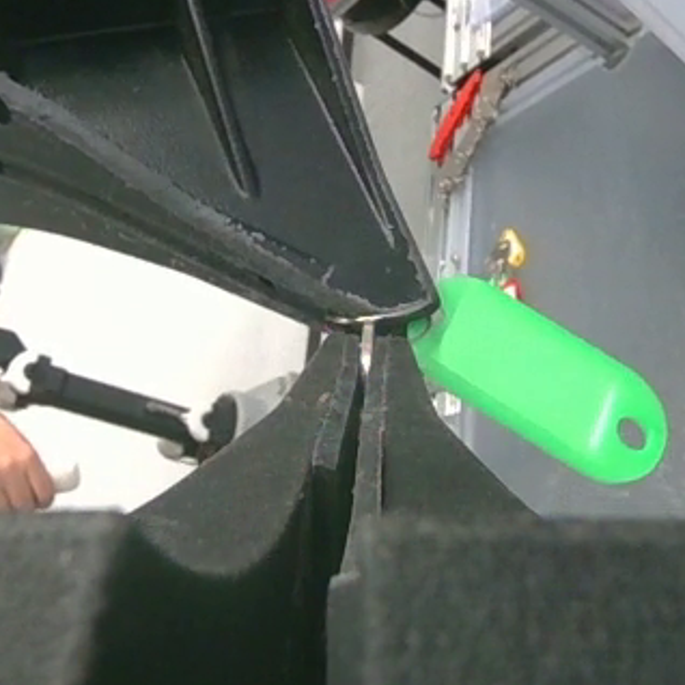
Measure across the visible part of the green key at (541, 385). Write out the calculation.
True span ≈ 2.0 cm
Endpoints: (514, 430), (572, 334)
Apparent span = √((572 − 514)² + (430 − 334)²) = 112 px
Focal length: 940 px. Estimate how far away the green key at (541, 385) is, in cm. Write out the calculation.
Depth = focal length × true span / apparent span = 940 × 2.0 / 112 = 16.8 cm
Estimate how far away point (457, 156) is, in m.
1.057
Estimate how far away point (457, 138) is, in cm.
107.1
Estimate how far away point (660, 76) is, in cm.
82.8
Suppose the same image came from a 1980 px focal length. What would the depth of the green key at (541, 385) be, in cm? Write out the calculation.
Depth = focal length × true span / apparent span = 1980 × 2.0 / 112 = 35.4 cm
